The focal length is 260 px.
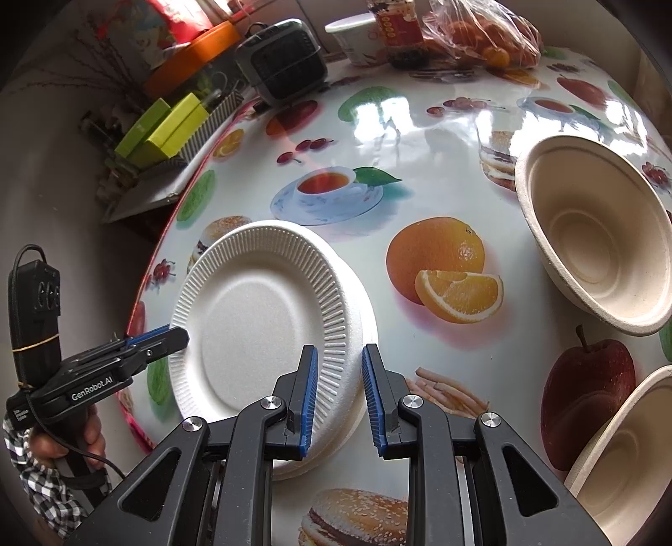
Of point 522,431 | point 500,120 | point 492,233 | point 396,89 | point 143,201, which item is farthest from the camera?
point 143,201

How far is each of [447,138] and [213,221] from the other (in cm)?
26.5

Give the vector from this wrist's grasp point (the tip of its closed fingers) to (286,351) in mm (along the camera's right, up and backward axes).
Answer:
(-31, -4, -22)

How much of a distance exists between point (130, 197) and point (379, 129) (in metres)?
0.793

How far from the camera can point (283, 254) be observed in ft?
0.538

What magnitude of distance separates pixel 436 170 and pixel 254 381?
0.206 m

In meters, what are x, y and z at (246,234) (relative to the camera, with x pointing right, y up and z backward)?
(-0.065, 0.037, -0.177)

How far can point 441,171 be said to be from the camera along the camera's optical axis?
179mm

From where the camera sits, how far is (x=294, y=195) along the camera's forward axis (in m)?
0.231

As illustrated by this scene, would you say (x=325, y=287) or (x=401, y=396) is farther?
(x=325, y=287)

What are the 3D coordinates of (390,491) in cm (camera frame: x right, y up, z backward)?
(3.2, -11.9, -11.2)

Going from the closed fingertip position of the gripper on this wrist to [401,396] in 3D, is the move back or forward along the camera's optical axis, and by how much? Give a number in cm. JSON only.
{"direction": "back", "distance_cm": 4.8}

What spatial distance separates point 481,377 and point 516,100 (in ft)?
0.951

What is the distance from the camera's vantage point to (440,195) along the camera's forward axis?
0.561 feet

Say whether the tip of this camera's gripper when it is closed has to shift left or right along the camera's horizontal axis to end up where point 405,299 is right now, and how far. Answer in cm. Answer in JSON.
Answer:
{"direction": "right", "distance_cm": 4.2}

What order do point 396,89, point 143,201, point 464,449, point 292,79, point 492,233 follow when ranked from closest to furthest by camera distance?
point 464,449 < point 492,233 < point 396,89 < point 292,79 < point 143,201

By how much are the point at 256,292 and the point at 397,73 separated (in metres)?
0.351

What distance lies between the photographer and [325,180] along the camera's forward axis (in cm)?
22.3

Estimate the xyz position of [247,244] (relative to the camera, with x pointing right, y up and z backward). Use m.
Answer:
(-0.063, 0.030, -0.178)

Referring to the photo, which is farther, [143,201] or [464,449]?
[143,201]

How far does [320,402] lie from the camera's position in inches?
4.94

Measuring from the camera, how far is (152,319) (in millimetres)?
264

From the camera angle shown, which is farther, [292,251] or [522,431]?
[292,251]

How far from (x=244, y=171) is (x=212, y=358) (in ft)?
0.757

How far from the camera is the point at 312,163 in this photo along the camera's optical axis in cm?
24.1

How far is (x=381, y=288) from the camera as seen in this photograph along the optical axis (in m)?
0.163

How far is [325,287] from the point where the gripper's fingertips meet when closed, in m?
0.038
